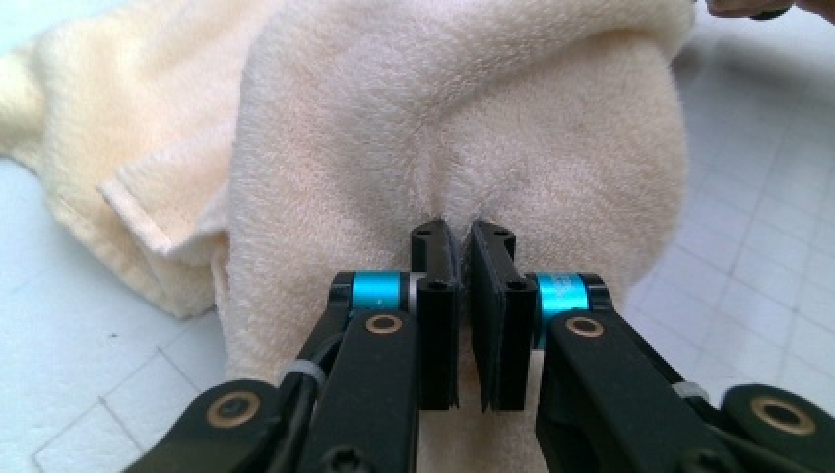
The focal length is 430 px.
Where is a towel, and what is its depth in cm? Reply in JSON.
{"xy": [453, 127], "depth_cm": 12.9}
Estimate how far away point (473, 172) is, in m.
0.126
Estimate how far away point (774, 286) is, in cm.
16.9
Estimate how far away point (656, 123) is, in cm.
13.4
